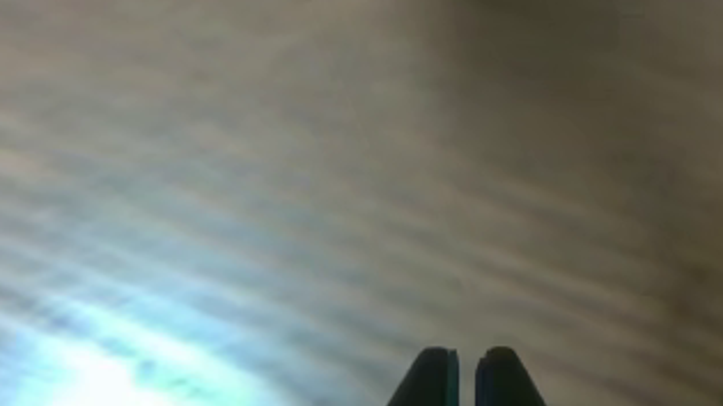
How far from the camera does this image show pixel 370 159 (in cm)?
23.2

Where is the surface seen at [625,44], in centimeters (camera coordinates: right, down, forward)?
(8.6, -5.1, 23.0)

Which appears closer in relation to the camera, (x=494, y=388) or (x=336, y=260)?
(x=494, y=388)

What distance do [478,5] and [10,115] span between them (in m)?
0.142

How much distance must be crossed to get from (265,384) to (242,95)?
0.088 metres

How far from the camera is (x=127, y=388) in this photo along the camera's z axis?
0.777 feet

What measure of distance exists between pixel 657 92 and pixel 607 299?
0.228ft

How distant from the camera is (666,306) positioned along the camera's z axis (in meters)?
0.239

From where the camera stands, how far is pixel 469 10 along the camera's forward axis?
0.228 m

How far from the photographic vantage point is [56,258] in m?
0.232

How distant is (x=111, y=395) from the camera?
23.7 cm

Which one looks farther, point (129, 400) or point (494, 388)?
point (129, 400)

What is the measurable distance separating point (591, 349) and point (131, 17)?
0.576ft

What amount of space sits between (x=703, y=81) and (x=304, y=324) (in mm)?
150

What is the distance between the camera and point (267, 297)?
0.772ft

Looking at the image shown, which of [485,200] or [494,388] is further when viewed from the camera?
[485,200]

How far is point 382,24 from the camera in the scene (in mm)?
228

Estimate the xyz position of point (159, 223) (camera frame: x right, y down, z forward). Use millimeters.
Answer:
(-59, 5, 232)

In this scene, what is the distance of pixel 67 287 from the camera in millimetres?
233

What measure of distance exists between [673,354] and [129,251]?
0.174 metres

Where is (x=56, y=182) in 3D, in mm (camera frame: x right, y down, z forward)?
(-87, -7, 230)
